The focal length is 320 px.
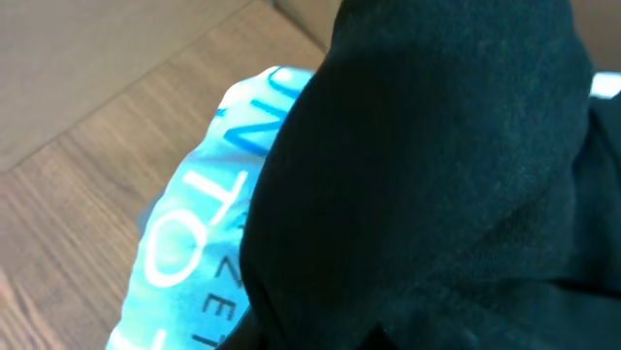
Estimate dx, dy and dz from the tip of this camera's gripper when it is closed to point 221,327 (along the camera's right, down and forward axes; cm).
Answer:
(-3.8, 3.2, 4.0)

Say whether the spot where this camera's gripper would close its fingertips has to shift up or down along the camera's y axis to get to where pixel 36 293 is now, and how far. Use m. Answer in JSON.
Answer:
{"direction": "down", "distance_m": 0.065}

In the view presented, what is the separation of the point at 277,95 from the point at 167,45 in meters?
0.206

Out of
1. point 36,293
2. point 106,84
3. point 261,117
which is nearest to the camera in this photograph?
point 261,117

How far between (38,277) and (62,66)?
18.0 cm

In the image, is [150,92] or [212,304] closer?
[212,304]

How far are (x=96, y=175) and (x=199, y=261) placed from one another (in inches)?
8.64

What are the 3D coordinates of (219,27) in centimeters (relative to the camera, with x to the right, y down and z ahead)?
(-10.4, -16.7, 35.4)

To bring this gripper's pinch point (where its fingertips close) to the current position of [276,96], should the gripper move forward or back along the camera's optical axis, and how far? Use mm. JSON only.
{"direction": "forward", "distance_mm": 86}

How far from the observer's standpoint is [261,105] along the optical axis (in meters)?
0.179

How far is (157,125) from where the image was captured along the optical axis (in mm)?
314

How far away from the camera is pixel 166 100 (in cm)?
32.3

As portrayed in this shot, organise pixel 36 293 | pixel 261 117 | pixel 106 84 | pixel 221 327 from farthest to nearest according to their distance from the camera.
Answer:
pixel 106 84 → pixel 36 293 → pixel 261 117 → pixel 221 327

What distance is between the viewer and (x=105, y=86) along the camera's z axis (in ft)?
0.981

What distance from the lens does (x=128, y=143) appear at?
307 millimetres

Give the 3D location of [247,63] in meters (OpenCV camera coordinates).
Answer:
(-0.070, -0.122, 0.343)

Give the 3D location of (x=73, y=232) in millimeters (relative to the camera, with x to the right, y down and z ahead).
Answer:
(-214, 51, 280)

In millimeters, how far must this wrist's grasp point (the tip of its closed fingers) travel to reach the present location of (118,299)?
247

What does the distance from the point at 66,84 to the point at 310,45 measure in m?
0.240

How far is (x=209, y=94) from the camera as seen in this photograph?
0.328m

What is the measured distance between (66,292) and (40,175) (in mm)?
112

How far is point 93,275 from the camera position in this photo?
270mm

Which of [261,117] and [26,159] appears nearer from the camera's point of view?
[261,117]

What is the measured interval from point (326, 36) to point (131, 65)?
20.0cm

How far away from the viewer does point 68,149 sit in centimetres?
30.1

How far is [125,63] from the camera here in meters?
0.298

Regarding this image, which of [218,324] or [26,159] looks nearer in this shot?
[218,324]
